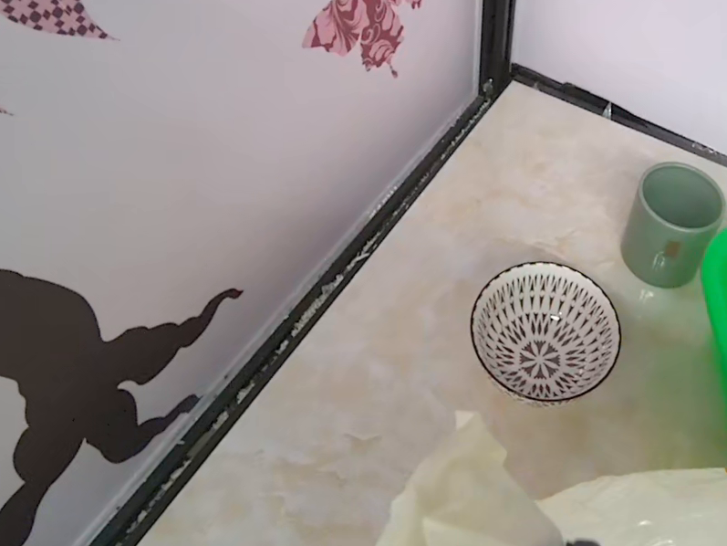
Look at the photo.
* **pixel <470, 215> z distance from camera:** 58 centimeters
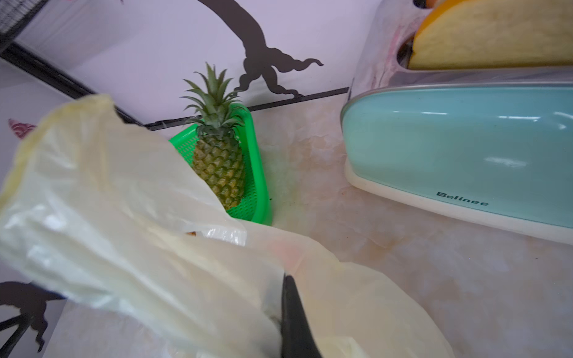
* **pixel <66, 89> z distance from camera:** 56 centimeters
